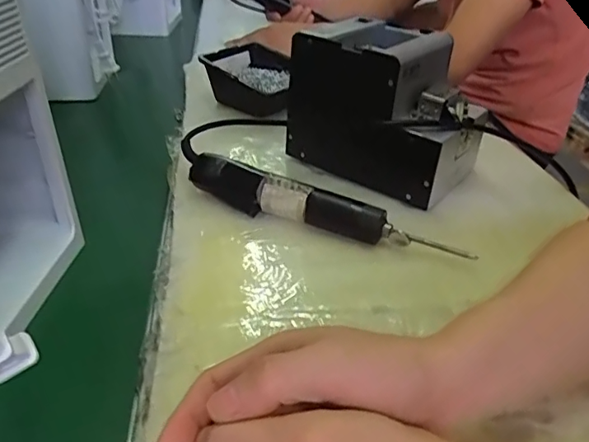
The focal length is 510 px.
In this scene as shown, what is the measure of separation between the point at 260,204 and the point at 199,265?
8.8 centimetres

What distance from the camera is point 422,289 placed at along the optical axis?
421 mm

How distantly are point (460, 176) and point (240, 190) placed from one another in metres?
0.24

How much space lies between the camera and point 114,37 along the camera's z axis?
2.799ft

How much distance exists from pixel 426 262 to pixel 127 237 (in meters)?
0.88

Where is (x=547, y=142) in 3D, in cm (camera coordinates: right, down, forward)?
(51.0, -15.8, 103.7)

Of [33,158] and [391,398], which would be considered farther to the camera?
[33,158]

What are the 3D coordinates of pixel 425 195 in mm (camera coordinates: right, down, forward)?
(129, -26, 506)

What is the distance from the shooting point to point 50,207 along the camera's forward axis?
489mm

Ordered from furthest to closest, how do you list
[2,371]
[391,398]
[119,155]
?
[119,155] > [2,371] > [391,398]

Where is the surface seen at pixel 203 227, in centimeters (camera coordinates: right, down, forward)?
(-8.4, 0.6, 47.4)

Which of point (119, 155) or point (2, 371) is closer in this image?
point (2, 371)

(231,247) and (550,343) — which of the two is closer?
(550,343)

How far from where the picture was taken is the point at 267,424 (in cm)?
20.9

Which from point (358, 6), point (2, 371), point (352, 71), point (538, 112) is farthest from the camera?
point (358, 6)

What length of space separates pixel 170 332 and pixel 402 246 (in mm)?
209

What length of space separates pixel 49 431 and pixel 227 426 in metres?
0.34

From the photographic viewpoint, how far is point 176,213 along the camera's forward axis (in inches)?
19.34

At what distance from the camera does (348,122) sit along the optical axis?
51.4cm

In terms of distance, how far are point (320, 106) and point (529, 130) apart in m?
0.67

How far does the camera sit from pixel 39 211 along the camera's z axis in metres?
0.48

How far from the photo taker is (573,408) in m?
0.33

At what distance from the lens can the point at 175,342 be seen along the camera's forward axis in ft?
1.18
